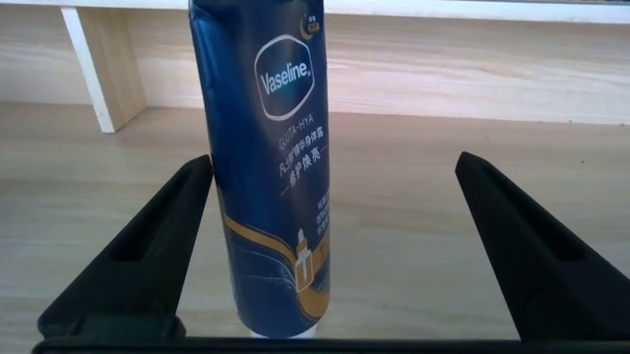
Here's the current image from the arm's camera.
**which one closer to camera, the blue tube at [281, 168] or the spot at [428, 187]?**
the blue tube at [281, 168]

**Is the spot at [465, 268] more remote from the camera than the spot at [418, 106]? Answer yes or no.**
no

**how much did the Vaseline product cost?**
Can't tell from the photo.

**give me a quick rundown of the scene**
A dark blue Vaseline tube stands on a light wooden surface, near the left gripper finger. Behind it is a wooden panel with a small upright divider at the left and a pale horizontal edge along the top. Two black gripper fingers frame the view.

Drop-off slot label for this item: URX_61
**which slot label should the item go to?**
It should go to slot URX_61.

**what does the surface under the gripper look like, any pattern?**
It's light wood with a visible grain pattern.

